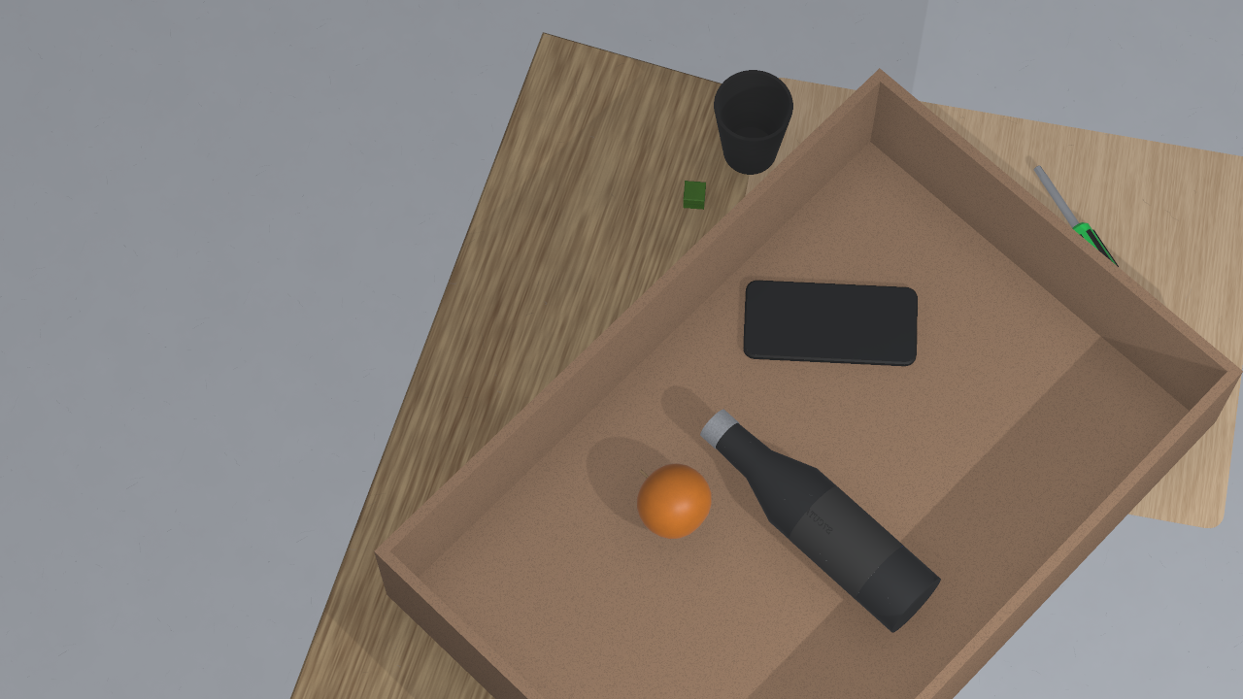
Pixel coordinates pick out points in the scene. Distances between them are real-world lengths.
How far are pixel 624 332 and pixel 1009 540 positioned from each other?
0.370m

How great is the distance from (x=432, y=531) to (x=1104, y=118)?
1346 millimetres

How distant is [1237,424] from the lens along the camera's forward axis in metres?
3.202

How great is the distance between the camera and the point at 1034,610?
2333mm

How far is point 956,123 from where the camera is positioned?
2.513 meters

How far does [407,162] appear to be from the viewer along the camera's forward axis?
333.3 centimetres

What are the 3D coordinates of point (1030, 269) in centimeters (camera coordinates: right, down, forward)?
(35.5, -7.0, 244.2)

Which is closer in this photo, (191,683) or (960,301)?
(960,301)

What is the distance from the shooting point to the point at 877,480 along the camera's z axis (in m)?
2.386

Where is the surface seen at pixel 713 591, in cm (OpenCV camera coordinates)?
(7.7, 20.3, 235.1)

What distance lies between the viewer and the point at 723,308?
8.024 ft

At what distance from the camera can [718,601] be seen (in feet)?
7.704

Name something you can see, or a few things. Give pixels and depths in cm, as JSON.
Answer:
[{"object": "cube", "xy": [694, 194], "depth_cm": 246.9}, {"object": "cup", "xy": [752, 119], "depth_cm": 249.9}]

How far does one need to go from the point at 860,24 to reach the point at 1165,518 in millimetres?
1166

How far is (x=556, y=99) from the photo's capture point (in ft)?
8.286

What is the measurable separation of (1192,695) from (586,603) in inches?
39.41

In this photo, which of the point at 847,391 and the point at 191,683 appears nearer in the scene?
the point at 847,391
